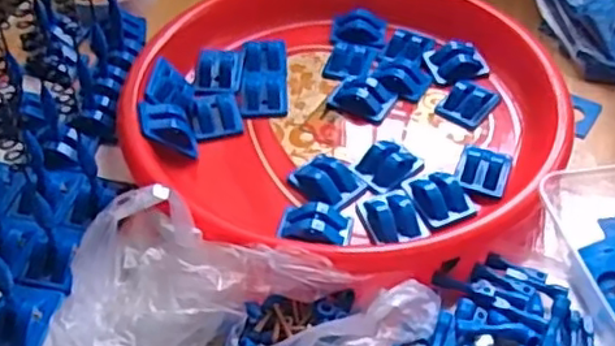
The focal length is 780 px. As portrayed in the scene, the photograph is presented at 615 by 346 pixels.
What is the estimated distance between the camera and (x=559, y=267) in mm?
467

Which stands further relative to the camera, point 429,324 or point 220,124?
point 220,124

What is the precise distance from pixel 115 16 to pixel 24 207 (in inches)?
7.02

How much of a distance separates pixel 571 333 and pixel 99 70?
37.6 cm

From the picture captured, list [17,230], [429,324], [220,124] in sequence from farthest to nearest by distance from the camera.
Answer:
[220,124] → [17,230] → [429,324]

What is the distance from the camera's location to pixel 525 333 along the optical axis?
0.419 metres

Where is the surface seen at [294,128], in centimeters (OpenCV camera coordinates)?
(-0.9, -3.2, 55.3)

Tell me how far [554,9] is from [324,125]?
0.731ft

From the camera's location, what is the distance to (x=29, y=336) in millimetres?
429

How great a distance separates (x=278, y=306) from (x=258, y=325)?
18mm

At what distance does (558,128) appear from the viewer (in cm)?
51.0

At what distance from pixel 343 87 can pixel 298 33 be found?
0.267 ft

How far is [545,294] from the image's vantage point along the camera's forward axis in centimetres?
44.1

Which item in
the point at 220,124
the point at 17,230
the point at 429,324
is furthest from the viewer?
the point at 220,124

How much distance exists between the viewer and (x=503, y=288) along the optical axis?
17.48 inches

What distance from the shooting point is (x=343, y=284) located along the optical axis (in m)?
0.431

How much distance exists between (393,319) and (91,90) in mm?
282

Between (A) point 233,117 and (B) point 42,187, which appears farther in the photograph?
(A) point 233,117

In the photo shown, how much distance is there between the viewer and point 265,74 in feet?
1.924

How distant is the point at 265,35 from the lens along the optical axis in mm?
618

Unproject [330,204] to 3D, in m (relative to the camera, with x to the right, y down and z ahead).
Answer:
(0.015, 0.020, 0.492)

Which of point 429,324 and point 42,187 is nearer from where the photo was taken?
point 429,324

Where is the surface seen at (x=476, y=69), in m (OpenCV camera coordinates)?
(0.132, -0.080, 0.596)
